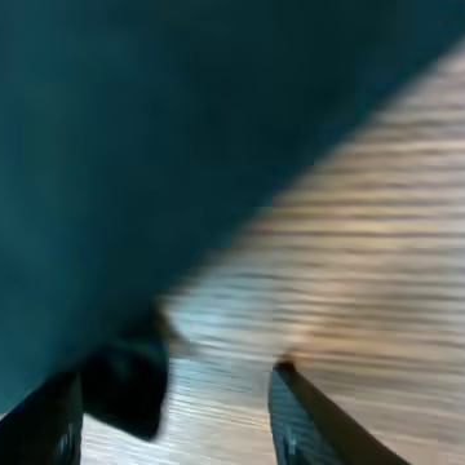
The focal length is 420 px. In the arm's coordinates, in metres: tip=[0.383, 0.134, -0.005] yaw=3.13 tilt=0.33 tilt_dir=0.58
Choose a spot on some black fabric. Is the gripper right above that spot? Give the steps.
Black fabric: at (36, 144)
Going straight down, the gripper lands at: (193, 359)
Error right in the picture ≈ -0.030 m
Error up in the picture ≈ 0.053 m
Picture right, in the arm's axes = (cos(yaw), sin(yaw)) = (cos(3.13), sin(3.13)) = (-1.000, 0.012)
Picture up, in the arm's axes = (-sin(yaw), cos(yaw)) = (-0.012, -1.000)
Move = error right · picture right + error up · picture up = -0.030 · (-1.000, 0.012) + 0.053 · (-0.012, -1.000) = (0.029, -0.053) m
Goal = tip + move = (0.383, 0.134) + (0.029, -0.053) = (0.412, 0.081) m
Length of the move = √(0.029² + (-0.053)²) = 0.060 m
Lined up (within 0.02 m)? 0.060 ≥ 0.02, so no
